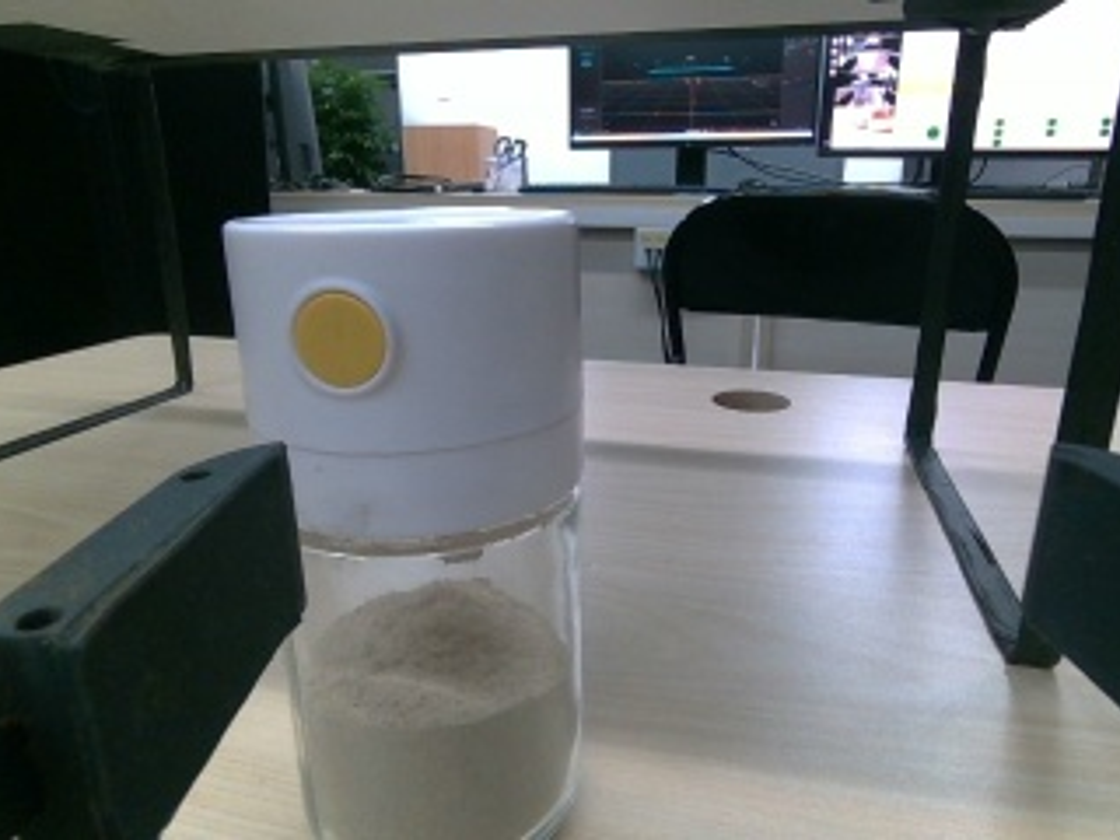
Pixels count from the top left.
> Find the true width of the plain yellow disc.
0.015 m.
